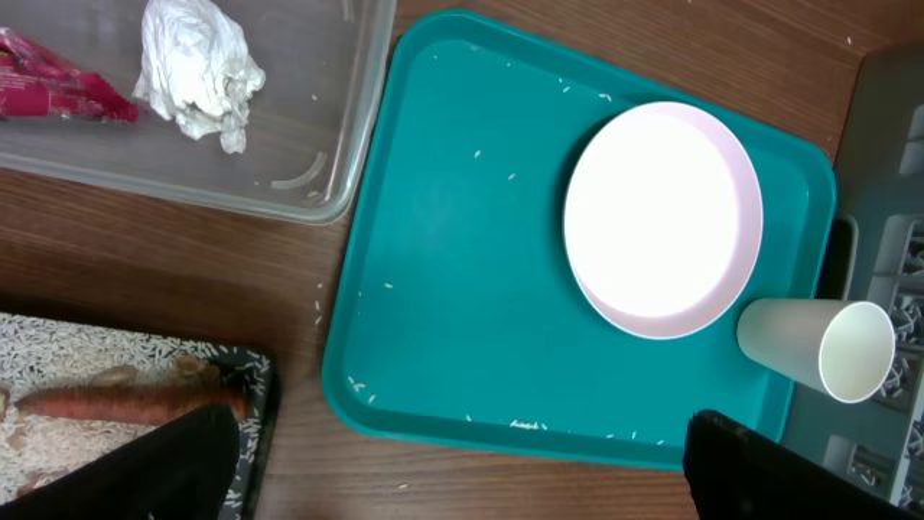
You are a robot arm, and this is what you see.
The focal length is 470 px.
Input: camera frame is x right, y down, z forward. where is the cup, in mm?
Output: (260, 57, 335)
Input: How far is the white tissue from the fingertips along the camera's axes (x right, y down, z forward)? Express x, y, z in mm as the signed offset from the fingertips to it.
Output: (-145, -134, 162)
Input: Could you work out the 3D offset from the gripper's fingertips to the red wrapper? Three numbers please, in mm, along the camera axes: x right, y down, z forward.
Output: (-221, -126, 153)
